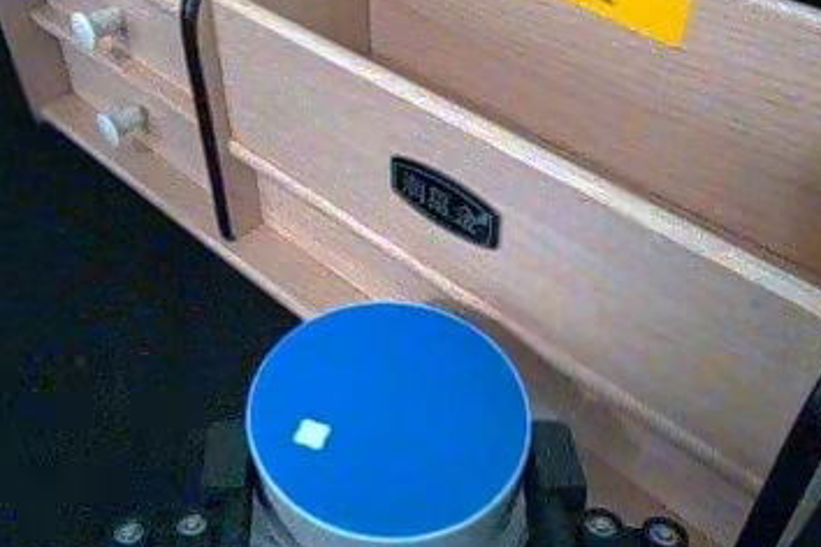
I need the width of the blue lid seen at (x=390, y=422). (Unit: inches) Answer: About 1.8 in
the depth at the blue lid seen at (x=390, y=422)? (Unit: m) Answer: About 0.151 m
